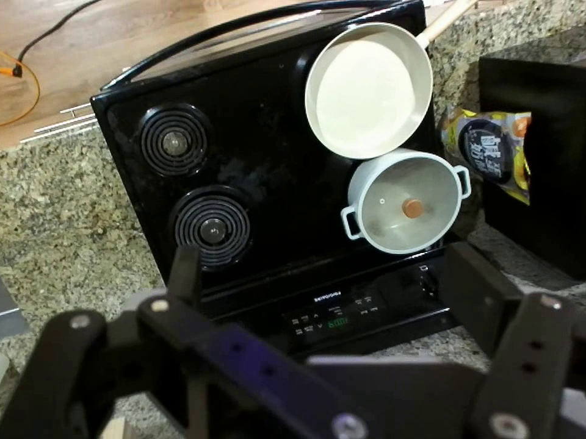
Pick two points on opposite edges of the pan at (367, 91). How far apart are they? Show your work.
True span: about 25.1 cm
Edges: (330, 42), (432, 88)
Span in the image = sqrt((432 - 330)^2 + (88 - 42)^2) = 112 px
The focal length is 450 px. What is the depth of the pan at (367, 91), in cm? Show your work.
Depth = focal length * true span / span in the image = 450 * 25.1 / 112 = 100.8 cm
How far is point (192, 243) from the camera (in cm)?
110.1
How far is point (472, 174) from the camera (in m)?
1.175
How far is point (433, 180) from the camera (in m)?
1.035
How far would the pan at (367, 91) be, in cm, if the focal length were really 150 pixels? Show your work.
Depth = focal length * true span / span in the image = 150 * 25.1 / 112 = 33.6 cm
